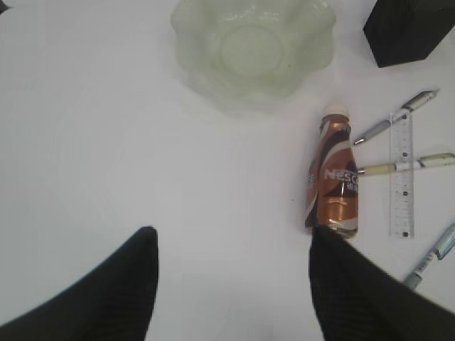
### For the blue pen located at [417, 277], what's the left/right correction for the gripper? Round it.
Right by 8 inches.

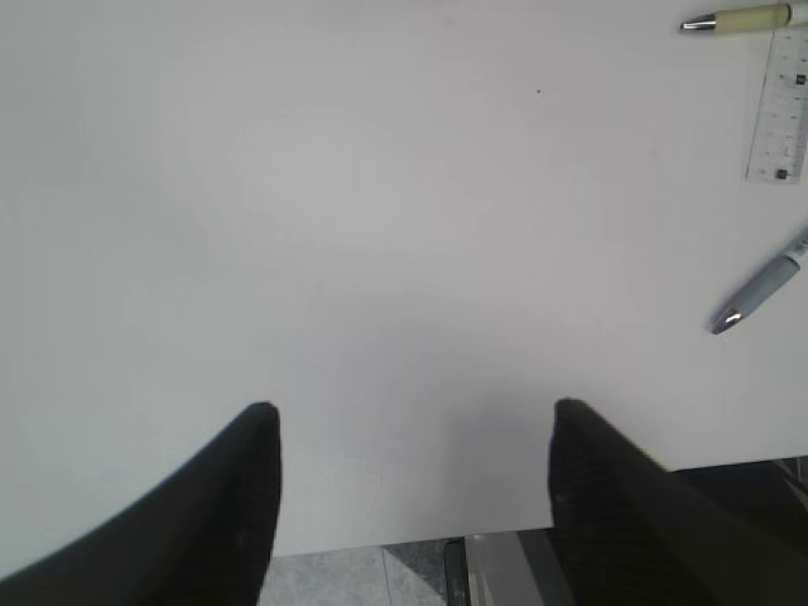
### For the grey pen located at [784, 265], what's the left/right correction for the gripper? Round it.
Right by 8 inches.

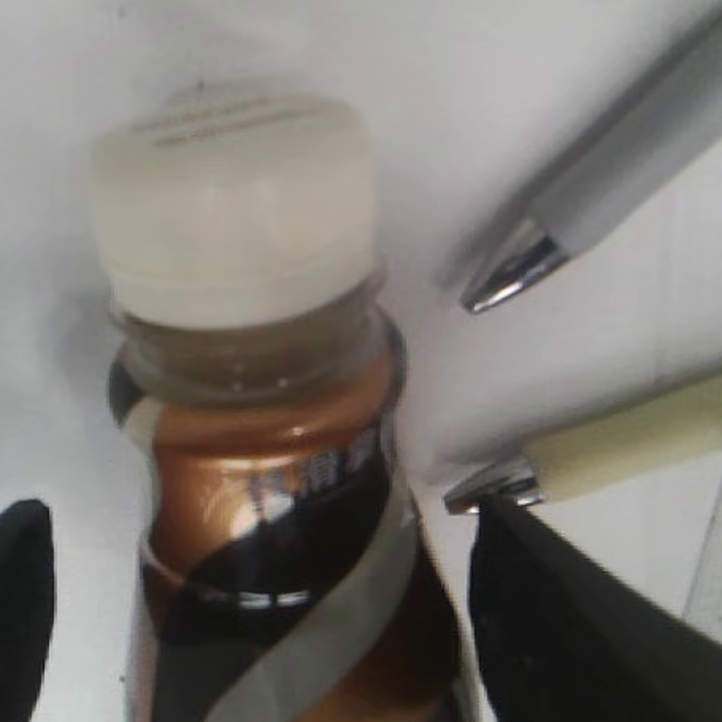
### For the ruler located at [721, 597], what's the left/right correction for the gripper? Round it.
Right by 4 inches.

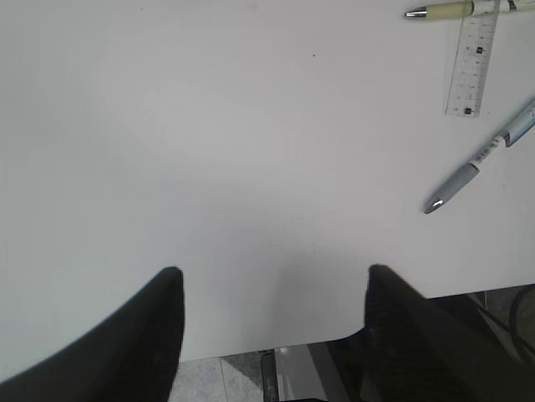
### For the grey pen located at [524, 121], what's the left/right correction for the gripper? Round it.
Right by 8 inches.

